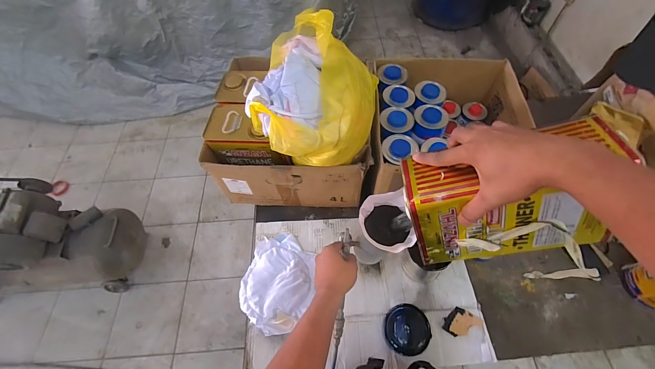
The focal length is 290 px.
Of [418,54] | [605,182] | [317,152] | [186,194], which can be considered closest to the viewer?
[605,182]

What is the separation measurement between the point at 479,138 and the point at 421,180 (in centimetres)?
8.7

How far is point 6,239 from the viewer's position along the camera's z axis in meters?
0.923

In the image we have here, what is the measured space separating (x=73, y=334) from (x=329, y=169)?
1.426 metres

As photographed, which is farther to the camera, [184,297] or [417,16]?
[417,16]

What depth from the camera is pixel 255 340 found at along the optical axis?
63.8 cm

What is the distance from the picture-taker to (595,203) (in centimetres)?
26.1

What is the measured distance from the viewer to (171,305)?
1321 mm

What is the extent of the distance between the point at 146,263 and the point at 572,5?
2.702 m

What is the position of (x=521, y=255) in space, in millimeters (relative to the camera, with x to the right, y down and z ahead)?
(496, 182, 740)

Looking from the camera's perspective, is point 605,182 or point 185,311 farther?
point 185,311

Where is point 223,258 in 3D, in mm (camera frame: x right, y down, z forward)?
(-508, 363, 1444)

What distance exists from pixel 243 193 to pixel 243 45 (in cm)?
141.7

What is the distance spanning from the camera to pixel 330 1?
66.76 inches

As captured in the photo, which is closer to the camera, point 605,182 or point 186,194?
point 605,182

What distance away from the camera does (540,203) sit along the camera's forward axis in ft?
1.155

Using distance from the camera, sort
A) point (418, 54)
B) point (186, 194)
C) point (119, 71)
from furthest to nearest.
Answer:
point (418, 54) > point (119, 71) > point (186, 194)

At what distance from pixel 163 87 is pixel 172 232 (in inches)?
38.80

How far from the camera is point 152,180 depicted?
65.45 inches

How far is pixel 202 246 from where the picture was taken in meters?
1.474

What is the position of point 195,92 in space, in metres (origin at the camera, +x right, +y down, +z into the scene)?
(-0.829, -0.579, 1.842)

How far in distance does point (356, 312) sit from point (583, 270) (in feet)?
1.412

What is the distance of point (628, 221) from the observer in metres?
0.244
